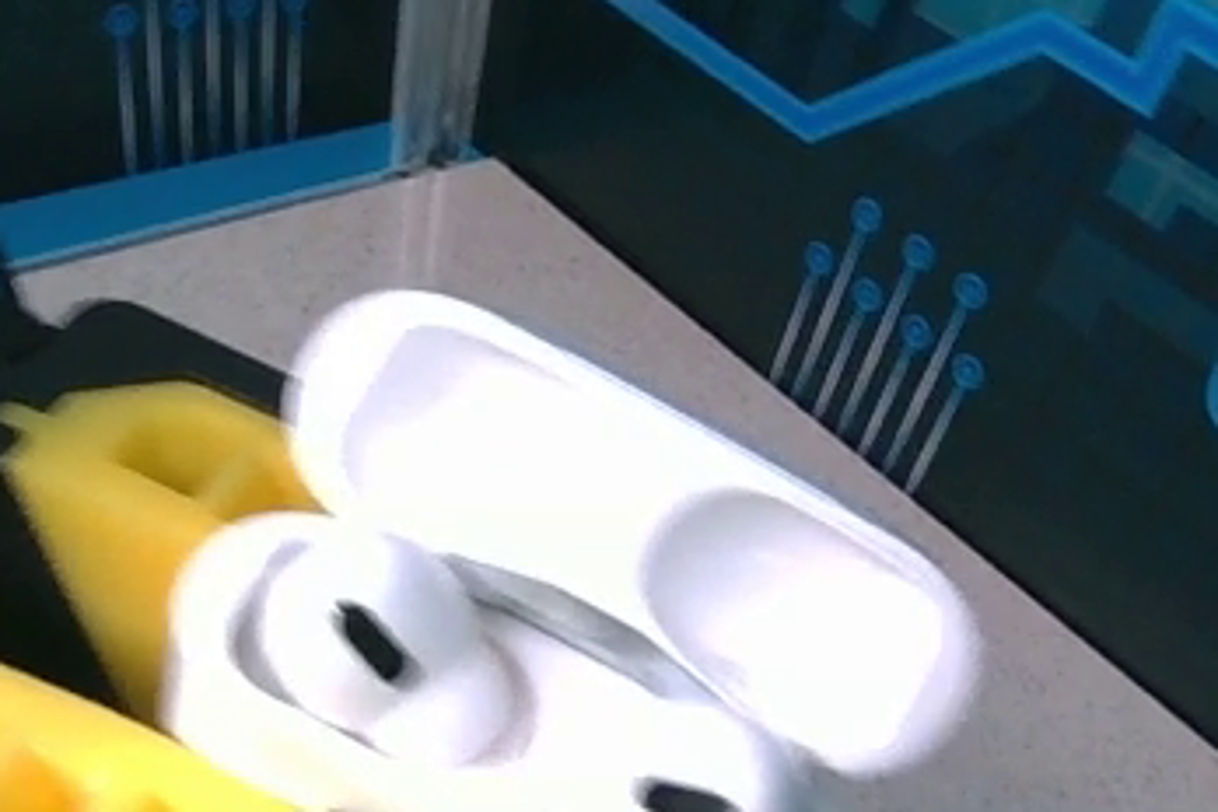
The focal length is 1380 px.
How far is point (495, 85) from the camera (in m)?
0.91
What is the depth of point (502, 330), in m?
0.11
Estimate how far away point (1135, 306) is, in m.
0.65
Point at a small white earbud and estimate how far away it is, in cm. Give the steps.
Pixel: (372, 642)
Opposite edges: (266, 579), (514, 709)
Size in the image = √((514 - 266)² + (709 - 579)²) = 280 px
Real size ≈ 2.2 cm
Distance = focal length × real size / size in the image = 1380 × 2.2 / 280 = 10.8 cm
